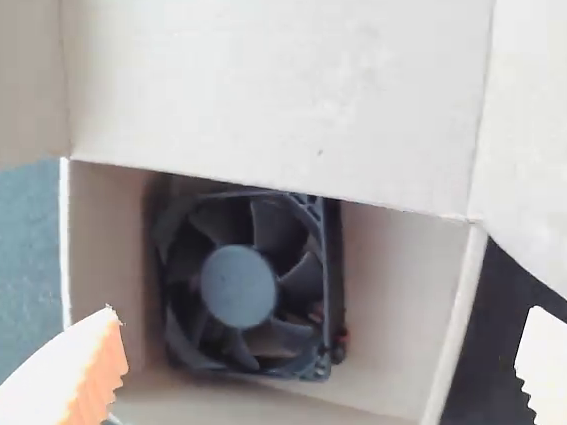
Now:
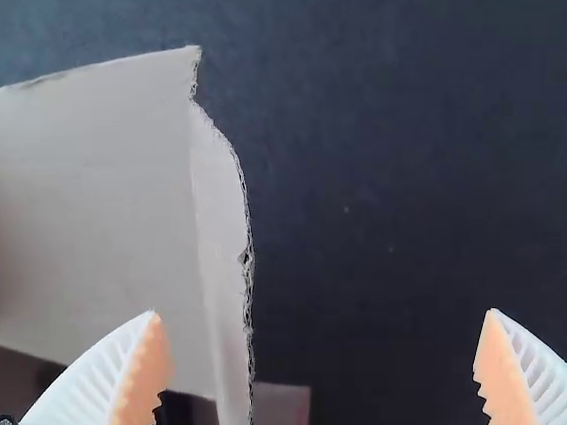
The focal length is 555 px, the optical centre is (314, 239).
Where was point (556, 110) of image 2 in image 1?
out of view
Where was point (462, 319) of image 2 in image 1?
out of view
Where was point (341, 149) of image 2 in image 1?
out of view
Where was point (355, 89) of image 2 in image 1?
out of view
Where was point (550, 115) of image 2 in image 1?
out of view
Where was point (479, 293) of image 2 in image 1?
out of view
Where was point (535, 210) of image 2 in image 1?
out of view
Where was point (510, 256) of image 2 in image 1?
out of view
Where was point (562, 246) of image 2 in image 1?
out of view
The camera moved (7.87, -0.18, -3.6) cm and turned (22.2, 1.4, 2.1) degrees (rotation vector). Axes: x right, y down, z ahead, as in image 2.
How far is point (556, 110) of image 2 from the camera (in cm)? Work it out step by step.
Match in image 1: out of view, so can't triangulate
Depth: about 27.8 cm
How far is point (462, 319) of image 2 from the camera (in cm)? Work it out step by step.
Match in image 1: out of view, so can't triangulate
Depth: about 26.9 cm
